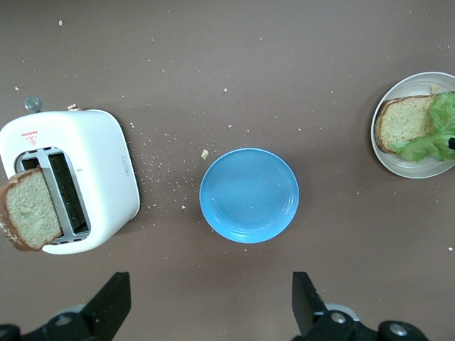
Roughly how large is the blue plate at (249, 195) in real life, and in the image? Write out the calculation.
Physical span ≈ 19.6 cm
Opposite edges: (200, 195), (298, 195)
Apparent span = 298 − 200 = 98 px
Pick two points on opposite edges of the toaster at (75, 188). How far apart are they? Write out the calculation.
Physical span ≈ 21.4 cm
Opposite edges: (50, 111), (95, 247)
Apparent span = √((95 − 50)² + (247 − 111)²) = 143 px
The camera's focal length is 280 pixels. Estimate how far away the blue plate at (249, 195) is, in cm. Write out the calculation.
Distance from the camera = focal length × physical span / apparent span = 280 × 19.6 / 98 = 56.0 cm
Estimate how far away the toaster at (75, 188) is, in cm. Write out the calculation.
Distance from the camera = focal length × physical span / apparent span = 280 × 21.4 / 143 = 41.9 cm
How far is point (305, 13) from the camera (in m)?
0.50
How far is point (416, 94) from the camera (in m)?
0.52
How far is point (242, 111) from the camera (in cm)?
53.6
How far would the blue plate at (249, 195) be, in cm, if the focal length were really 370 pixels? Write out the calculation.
Distance from the camera = focal length × physical span / apparent span = 370 × 19.6 / 98 = 74.0 cm
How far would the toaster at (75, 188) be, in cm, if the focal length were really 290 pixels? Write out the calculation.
Distance from the camera = focal length × physical span / apparent span = 290 × 21.4 / 143 = 43.4 cm
